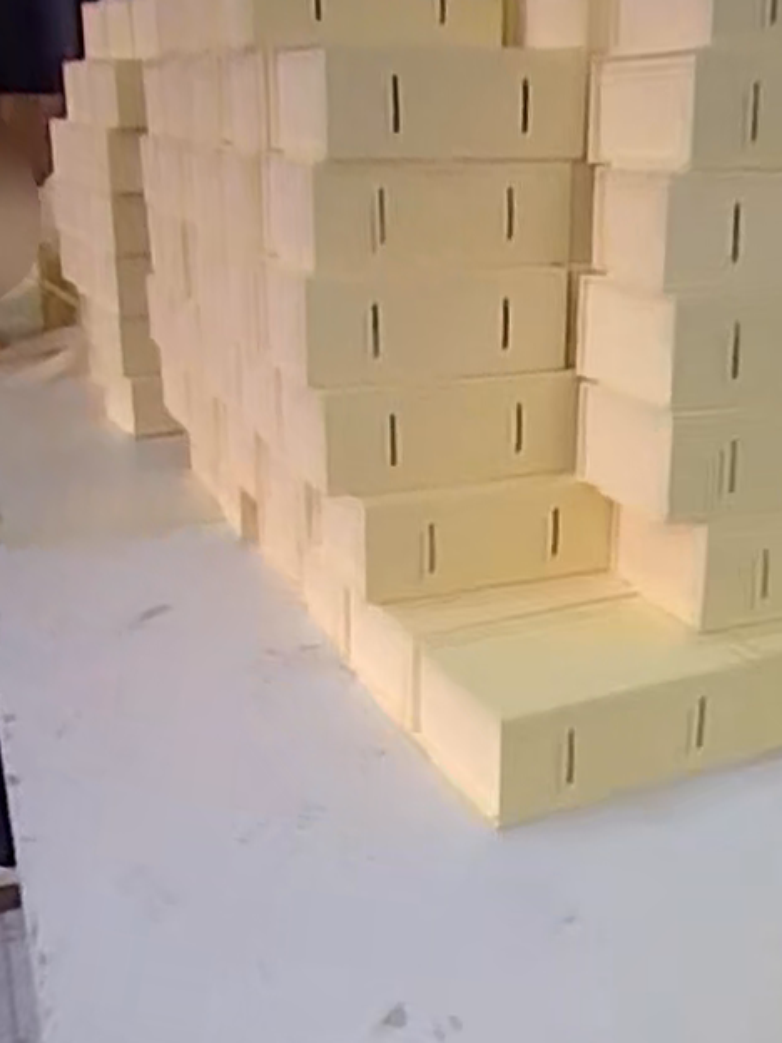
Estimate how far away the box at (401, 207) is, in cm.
75.4
